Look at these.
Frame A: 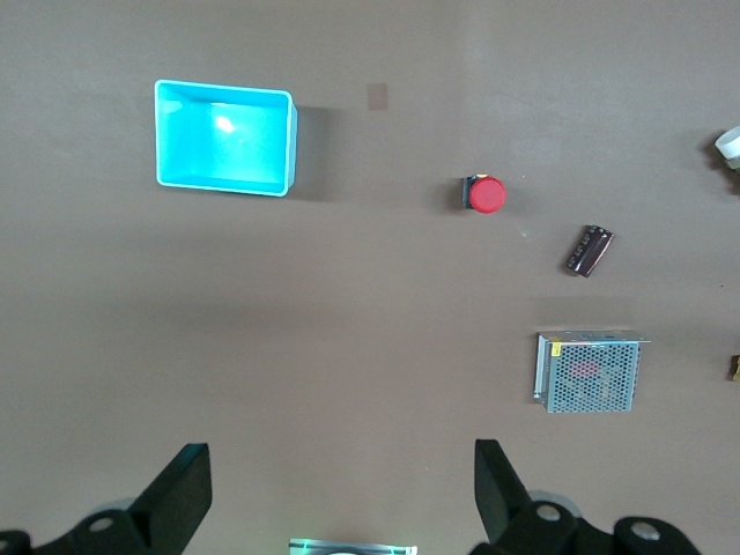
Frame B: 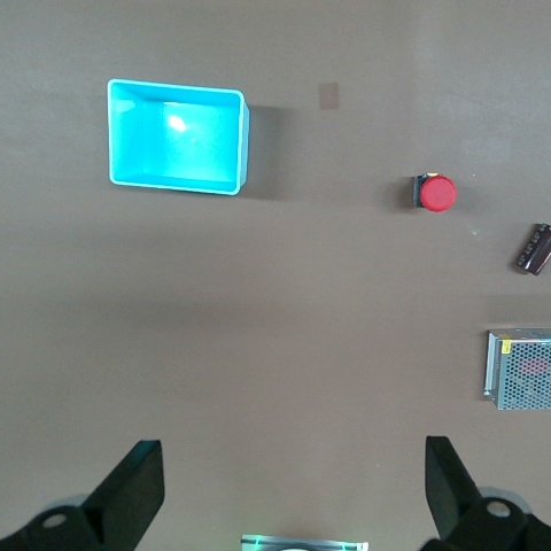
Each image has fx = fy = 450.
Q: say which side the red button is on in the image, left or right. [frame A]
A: right
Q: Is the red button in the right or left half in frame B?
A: right
